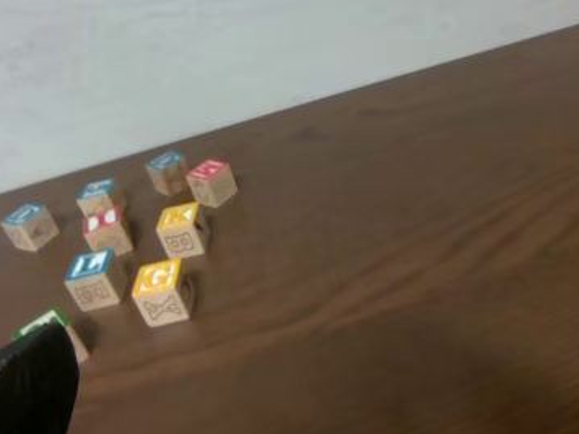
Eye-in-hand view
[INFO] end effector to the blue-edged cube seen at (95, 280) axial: 23.8cm
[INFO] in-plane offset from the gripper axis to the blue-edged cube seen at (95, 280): left 17.0cm, down 15.5cm
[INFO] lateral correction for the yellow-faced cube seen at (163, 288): left 11.1cm
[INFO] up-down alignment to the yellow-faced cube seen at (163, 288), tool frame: down 14.2cm
